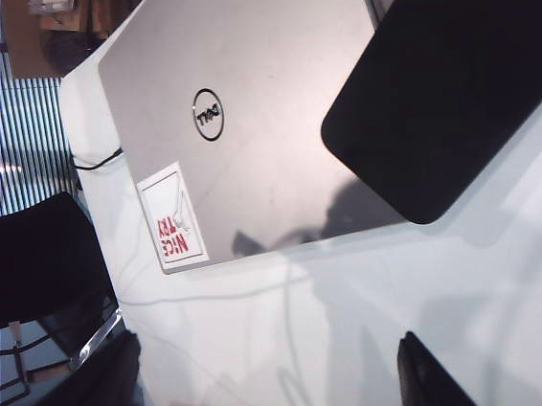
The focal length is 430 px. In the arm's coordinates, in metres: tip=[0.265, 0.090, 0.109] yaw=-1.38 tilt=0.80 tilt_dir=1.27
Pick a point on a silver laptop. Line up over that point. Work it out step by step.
Silver laptop: at (224, 75)
Going straight down, the gripper lands at: (521, 210)
Offset right in the image ≈ -0.202 m
Offset up in the image ≈ 0.063 m
Image right, in the arm's axes = (cos(yaw), sin(yaw)) = (cos(-1.38), sin(-1.38)) = (0.190, -0.982)
Image up, in the arm's axes = (-sin(yaw), cos(yaw)) = (0.982, 0.190)
Move = offset right · image right + offset up · image up = -0.202 · (0.190, -0.982) + 0.063 · (0.982, 0.190) = (0.023, 0.210) m
Goal = tip + move = (0.265, 0.090) + (0.023, 0.210) = (0.288, 0.300) m
Distance to move = √(0.023² + 0.210²) = 0.211 m
Lined up before moving (within 0.02 m)? 0.211 ≥ 0.02, so no
